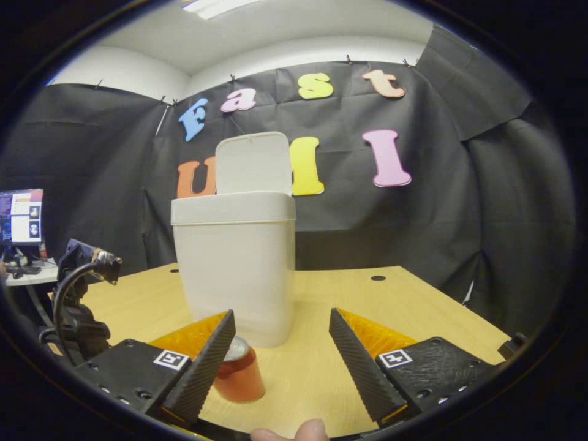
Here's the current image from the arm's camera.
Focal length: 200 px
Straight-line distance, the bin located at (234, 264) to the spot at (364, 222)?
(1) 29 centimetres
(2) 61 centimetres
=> (2) 61 centimetres
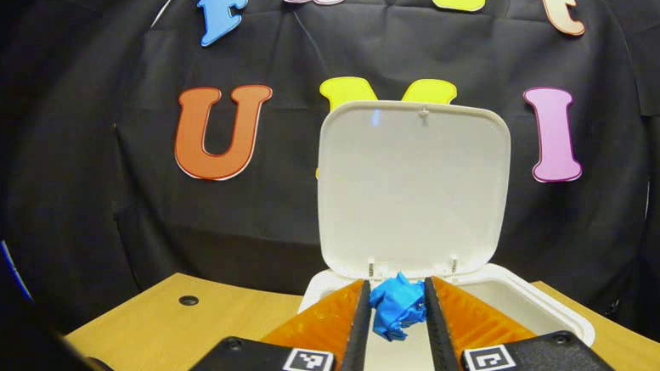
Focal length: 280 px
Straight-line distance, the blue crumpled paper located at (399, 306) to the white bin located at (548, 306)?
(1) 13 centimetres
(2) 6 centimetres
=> (1) 13 centimetres
